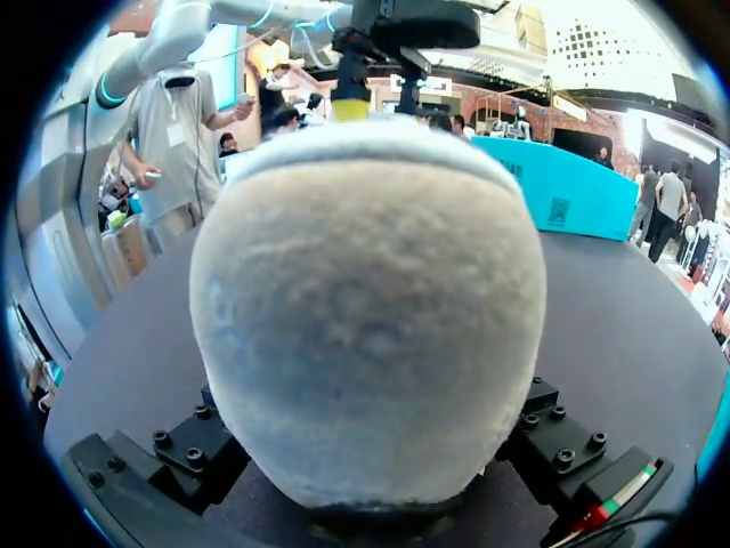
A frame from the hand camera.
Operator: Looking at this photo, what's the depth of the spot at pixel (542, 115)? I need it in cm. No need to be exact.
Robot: 390
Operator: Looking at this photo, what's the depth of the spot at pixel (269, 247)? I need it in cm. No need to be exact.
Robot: 4
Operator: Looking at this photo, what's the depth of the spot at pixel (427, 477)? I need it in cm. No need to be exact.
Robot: 4
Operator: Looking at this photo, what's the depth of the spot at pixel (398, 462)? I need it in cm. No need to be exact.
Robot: 4
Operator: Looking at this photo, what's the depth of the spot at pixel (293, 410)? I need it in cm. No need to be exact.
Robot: 4
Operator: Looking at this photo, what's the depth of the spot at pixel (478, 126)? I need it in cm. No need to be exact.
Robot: 451
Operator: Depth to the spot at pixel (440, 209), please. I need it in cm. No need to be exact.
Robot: 4
